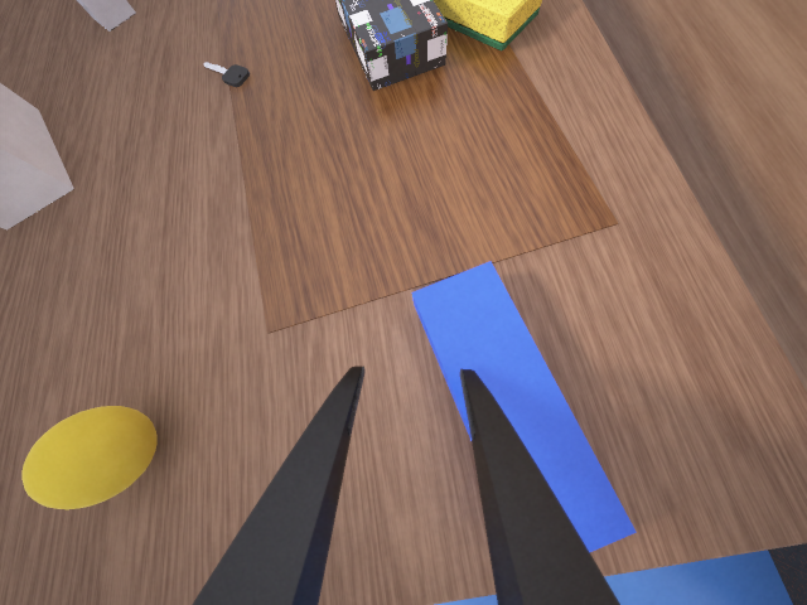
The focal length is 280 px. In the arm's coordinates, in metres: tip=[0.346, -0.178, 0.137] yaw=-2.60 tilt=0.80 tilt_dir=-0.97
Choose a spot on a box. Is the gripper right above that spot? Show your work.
Box: pixel (395, 37)
Where the gripper would land if it went straight down: (417, 375)
Gap right in the image ≈ -0.024 m
Gap up in the image ≈ 0.285 m
Image right, in the arm's axes = (cos(yaw), sin(yaw)) = (cos(-2.60), sin(-2.60)) = (-0.857, -0.516)
Image up, in the arm's axes = (-sin(yaw), cos(yaw)) = (0.516, -0.857)
Move = gap right × image right + gap up × image up = -0.024 × (-0.857, -0.516) + 0.285 × (0.516, -0.857) = (0.168, -0.232) m
New position = tip + move = (0.346, -0.178) + (0.168, -0.232) = (0.514, -0.410) m
Length of the move = √(0.168² + (-0.232)²) = 0.286 m
Lined up (within 0.02 m)? 0.286 ≥ 0.02, so no
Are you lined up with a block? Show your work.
Block: pixel (525, 392)
Where the gripper would land if it went straight down: (417, 375)
Gap right in the image ≈ 0.063 m
Gap up in the image ≈ -0.009 m
Image right, in the arm's axes = (cos(yaw), sin(yaw)) = (cos(-2.60), sin(-2.60)) = (-0.857, -0.516)
Image up, in the arm's axes = (-sin(yaw), cos(yaw)) = (0.516, -0.857)
Move = gap right × image right + gap up × image up = 0.063 × (-0.857, -0.516) + (-0.009) × (0.516, -0.857) = (-0.059, -0.025) m
New position = tip + move = (0.346, -0.178) + (-0.059, -0.025) = (0.287, -0.203) m
Length of the move = √((-0.059)² + (-0.025)²) = 0.064 m
Lined up (within 0.02 m)? 0.064 ≥ 0.02, so no
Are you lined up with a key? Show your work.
Key: pixel (231, 73)
Where the gripper would land if it went straight down: (417, 375)
Gap right in the image ≈ -0.202 m
Gap up in the image ≈ 0.304 m
Image right, in the arm's axes = (cos(yaw), sin(yaw)) = (cos(-2.60), sin(-2.60)) = (-0.857, -0.516)
Image up, in the arm's axes = (-sin(yaw), cos(yaw)) = (0.516, -0.857)
Move = gap right × image right + gap up × image up = -0.202 × (-0.857, -0.516) + 0.304 × (0.516, -0.857) = (0.330, -0.156) m
New position = tip + move = (0.346, -0.178) + (0.330, -0.156) = (0.676, -0.334) m
Length of the move = √(0.330² + (-0.156)²) = 0.365 m
Lined up (within 0.02 m)? 0.365 ≥ 0.02, so no
